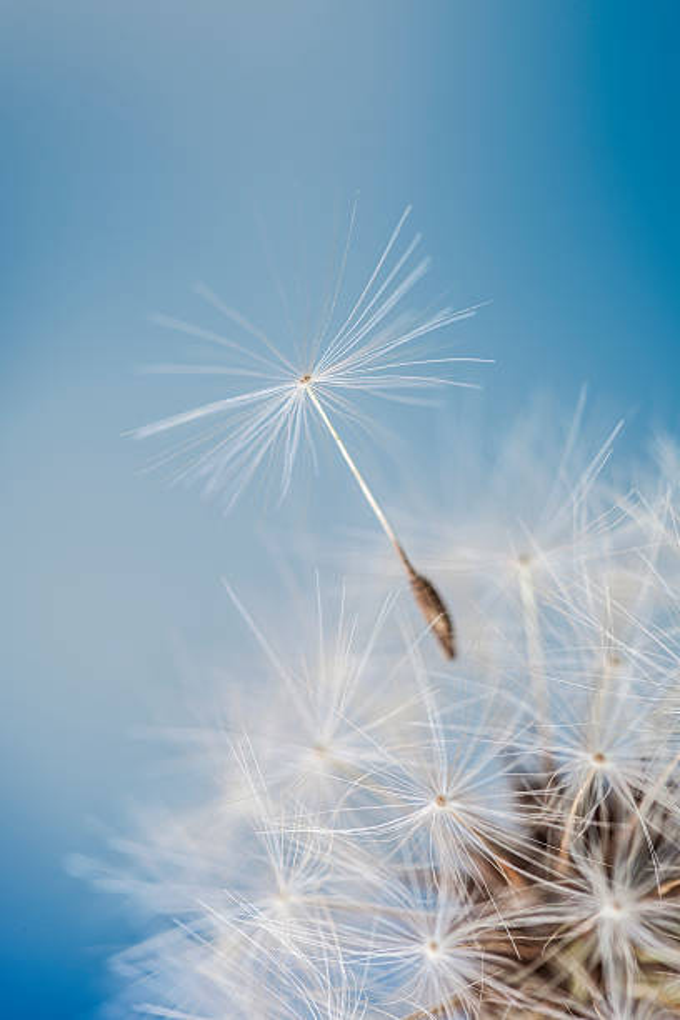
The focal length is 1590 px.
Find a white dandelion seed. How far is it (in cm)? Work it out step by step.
Location: (317, 390)
Edge pixels: (204, 487), (427, 267)
Size in pixels = √((427 - 204)² + (487 - 267)²) = 313 px
Real size ≈ 1.1 cm
Distance from the camera = focal length × real size / size in pixels = 1590 × 1.1 / 313 = 5.6 cm
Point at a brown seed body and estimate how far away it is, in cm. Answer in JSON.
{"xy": [434, 612], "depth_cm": 4.8}
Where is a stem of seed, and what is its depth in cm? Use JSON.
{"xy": [417, 580], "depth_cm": 4.8}
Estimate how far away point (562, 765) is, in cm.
5.2
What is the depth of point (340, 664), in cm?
5.9
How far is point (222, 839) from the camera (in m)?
0.062
